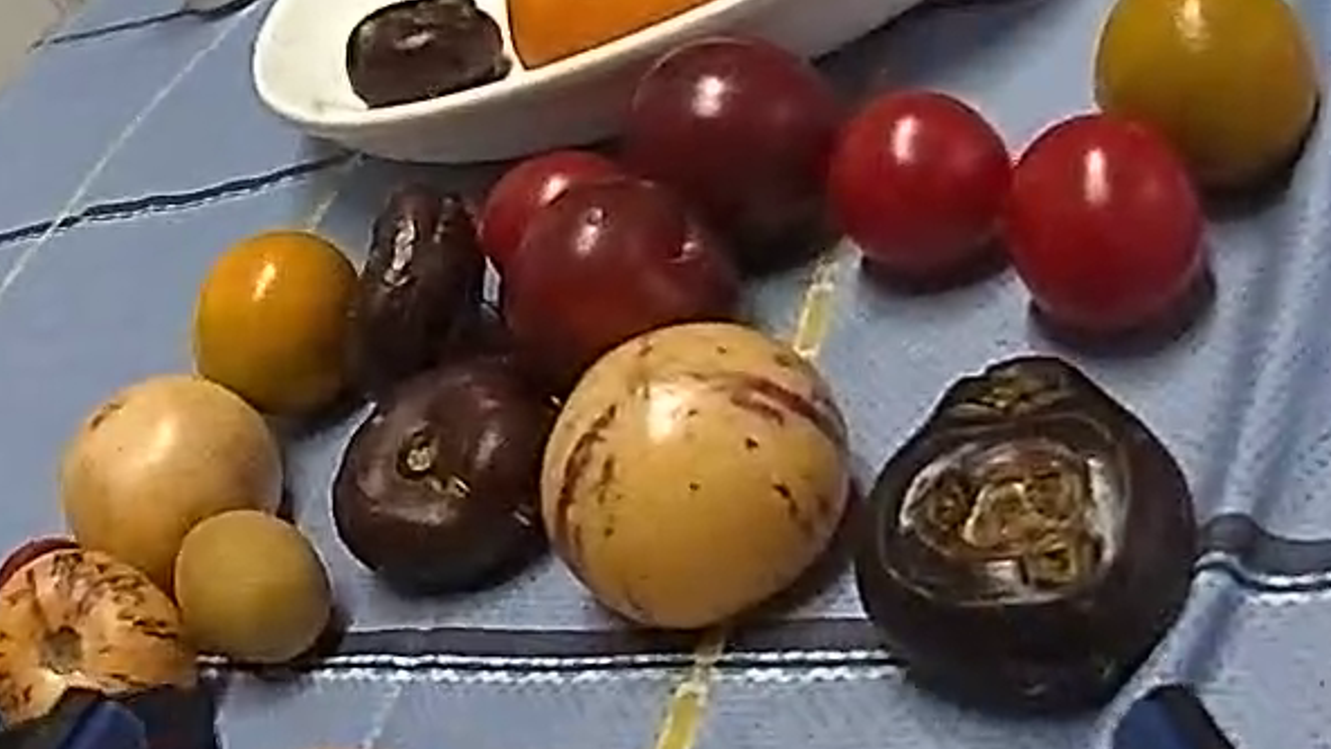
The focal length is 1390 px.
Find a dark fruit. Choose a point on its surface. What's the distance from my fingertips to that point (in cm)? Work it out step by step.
Where the fingertips would meet: pixel (635, 724), depth ≈ 12.9 cm
Dark fruit: pixel (1024, 534), depth ≈ 16.2 cm
Ahead = object depth - fingertip depth = 16.2 - 12.9 = 3.3 cm
Right of the fingertips ≈ 4.7 cm
Down from the fingertips ≈ -1.3 cm
Straight-line distance = √(ahead² + right² + down²) = √(3.3² + 4.7² + (-1.3)²) = 5.9 cm
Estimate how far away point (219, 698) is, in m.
0.239
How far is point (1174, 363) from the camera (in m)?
0.197
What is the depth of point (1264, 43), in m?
0.198
